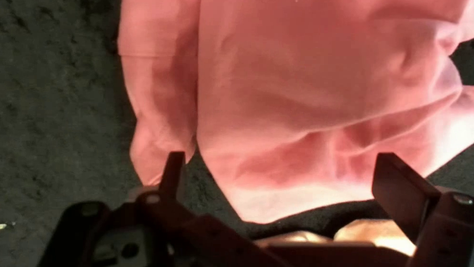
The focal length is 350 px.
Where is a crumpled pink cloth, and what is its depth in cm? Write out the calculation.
Pixel: (299, 75)
Edges: (124, 82), (461, 82)
Apparent size = 461 - 124 = 337 px
True size ≈ 15.4 cm
Depth = focal length · true size / apparent size = 350 · 15.4 / 337 = 16.0 cm
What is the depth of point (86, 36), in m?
0.19
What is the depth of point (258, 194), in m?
0.20
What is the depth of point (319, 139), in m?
0.17
